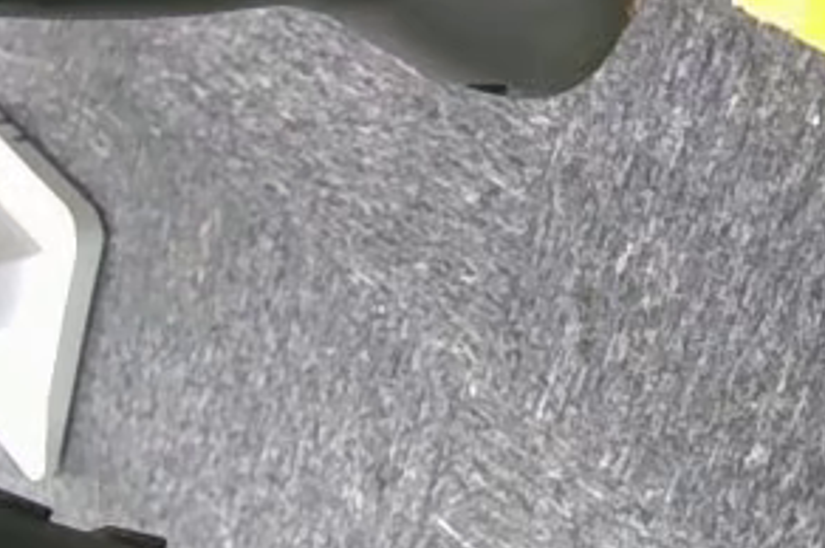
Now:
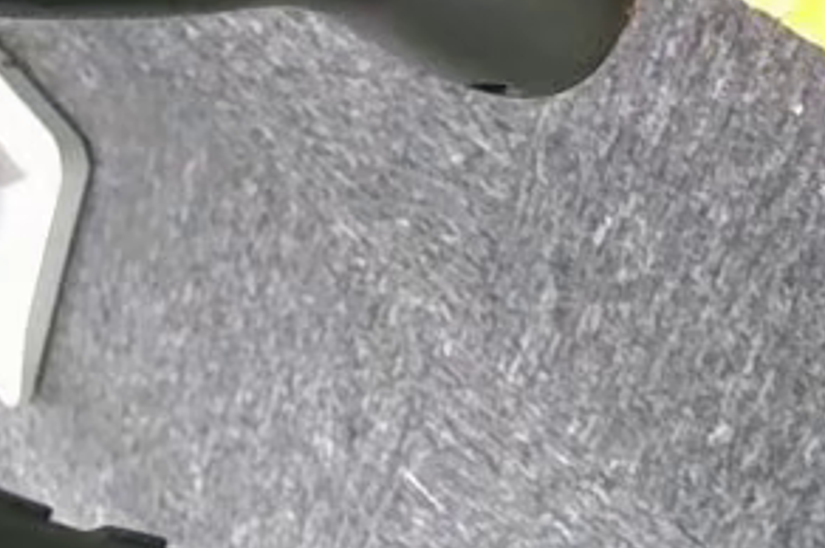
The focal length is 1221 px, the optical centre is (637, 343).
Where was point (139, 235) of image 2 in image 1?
[157, 300]
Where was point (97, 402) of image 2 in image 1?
[122, 470]
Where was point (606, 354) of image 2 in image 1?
[634, 383]
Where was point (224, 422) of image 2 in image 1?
[251, 481]
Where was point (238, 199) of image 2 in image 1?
[254, 255]
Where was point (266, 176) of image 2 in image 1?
[282, 230]
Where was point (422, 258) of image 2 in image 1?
[442, 300]
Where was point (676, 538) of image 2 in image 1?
out of view
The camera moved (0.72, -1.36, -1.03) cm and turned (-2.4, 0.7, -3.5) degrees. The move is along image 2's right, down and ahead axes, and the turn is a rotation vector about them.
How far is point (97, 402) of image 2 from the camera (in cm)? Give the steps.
Same point in image 1: (122, 470)
Lens distortion: small
Without the rotation = (122, 470) rotated by (2.4, -0.7, 3.5) degrees = (101, 387)
Disparity in y = 387 - 402 = -15 px
Pixels from centre = 387 - 343 = 44 px
Depth = (focal length × move down - pixels from centre × move ahead) / disparity = (1221 × (-1.36) - 44 × (-1.03)) / (-15) = (-1660.56 - (-45.32)) / (-15) = -1615.24 / (-15) = 107.7 cm
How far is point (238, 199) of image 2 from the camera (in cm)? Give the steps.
Same point in image 1: (254, 255)
Lens distortion: small
Without the rotation = (254, 255) rotated by (2.4, -0.7, 3.5) degrees = (244, 179)
Disparity in y = 179 - 199 = -20 px
Pixels from centre = 179 - 343 = -164 px
Depth = (focal length × move down - pixels from centre × move ahead) / disparity = (1221 × (-1.36) - (-164) × (-1.03)) / (-20) = (-1660.56 - 168.92) / (-20) = -1829.48 / (-20) = 91.5 cm
